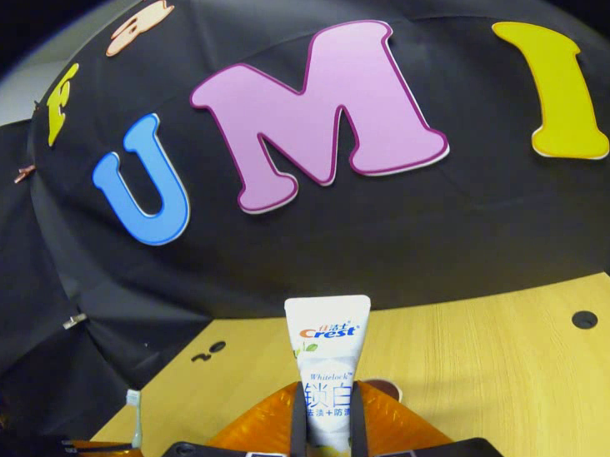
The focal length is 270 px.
Operator: Of the surface at 472,414 and the surface at 322,413, which is a longer way from the camera?
Robot: the surface at 472,414
Operator: How far apart are the surface at 429,81 and the surface at 325,330 in real space, point to point? Answer in cm. Round it.
Robot: 39 centimetres
Operator: I want to know how far the surface at 184,130 is from the camera. Answer in cm. Round it.
Robot: 44 centimetres
Operator: Taking depth into account, what's the distance between the surface at 472,414 and the surface at 502,360? Answer in cm. Round it.
Robot: 12 centimetres
Operator: Could you estimate how far the surface at 325,330 is from the camera? Answer in cm. Round it.
Robot: 12 centimetres
